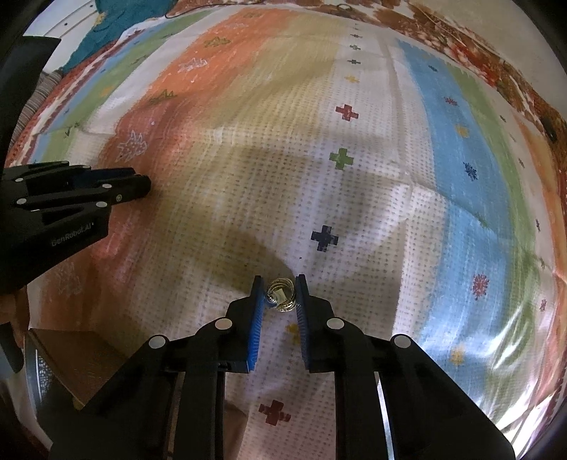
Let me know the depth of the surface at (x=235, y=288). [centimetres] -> 12.1 centimetres
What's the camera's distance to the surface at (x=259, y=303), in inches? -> 3.8 inches
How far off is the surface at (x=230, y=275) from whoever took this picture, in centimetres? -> 12.4 centimetres
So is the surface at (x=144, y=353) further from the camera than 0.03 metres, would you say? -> yes
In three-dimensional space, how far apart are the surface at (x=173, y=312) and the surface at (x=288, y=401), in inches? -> 3.4 inches
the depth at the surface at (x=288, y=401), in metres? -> 0.098 metres
